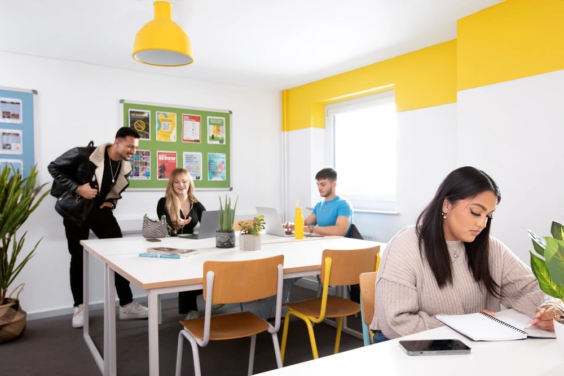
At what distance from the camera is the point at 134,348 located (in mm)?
3006

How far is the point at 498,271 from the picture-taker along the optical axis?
1557mm

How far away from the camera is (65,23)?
3.09 m

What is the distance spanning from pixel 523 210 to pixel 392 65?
6.17 ft

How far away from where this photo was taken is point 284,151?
5.33m

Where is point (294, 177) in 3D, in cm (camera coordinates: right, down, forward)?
(16, -13, 523)

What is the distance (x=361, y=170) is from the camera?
472 cm

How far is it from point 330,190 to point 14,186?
2.59 meters

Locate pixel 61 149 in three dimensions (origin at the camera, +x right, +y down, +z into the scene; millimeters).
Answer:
(-2061, -364, 3912)

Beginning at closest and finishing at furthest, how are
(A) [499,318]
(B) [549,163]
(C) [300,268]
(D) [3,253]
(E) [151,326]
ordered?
1. (A) [499,318]
2. (E) [151,326]
3. (C) [300,268]
4. (B) [549,163]
5. (D) [3,253]

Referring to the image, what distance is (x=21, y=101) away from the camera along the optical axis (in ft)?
12.2

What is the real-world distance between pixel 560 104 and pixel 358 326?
2.20 m

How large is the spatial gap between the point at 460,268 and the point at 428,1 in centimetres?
201

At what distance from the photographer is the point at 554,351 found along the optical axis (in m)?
1.05

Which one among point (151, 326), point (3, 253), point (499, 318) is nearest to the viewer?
point (499, 318)

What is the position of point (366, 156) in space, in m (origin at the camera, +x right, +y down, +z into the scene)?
(0.94, -0.35, 4.65)

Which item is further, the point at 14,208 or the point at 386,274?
the point at 14,208

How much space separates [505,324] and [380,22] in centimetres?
252

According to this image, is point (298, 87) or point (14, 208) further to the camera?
point (298, 87)

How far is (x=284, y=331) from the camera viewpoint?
2482 mm

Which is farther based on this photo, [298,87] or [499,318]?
[298,87]

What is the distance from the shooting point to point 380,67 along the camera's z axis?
412cm

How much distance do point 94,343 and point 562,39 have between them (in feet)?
12.4
